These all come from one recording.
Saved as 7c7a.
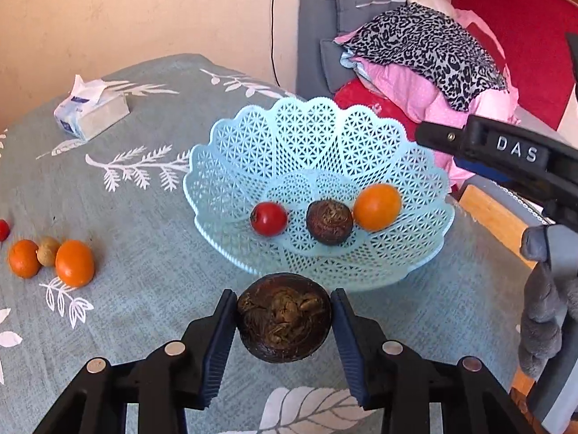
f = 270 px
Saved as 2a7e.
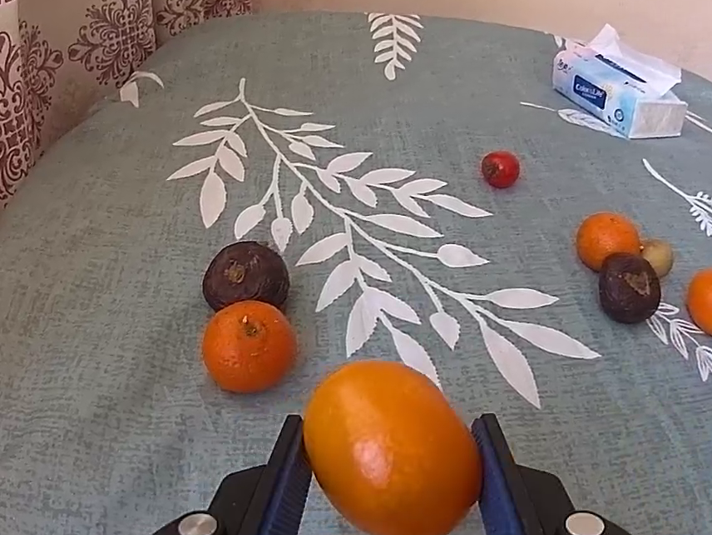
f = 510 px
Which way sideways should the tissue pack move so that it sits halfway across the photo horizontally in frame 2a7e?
left

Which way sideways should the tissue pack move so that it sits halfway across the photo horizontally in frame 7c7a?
right

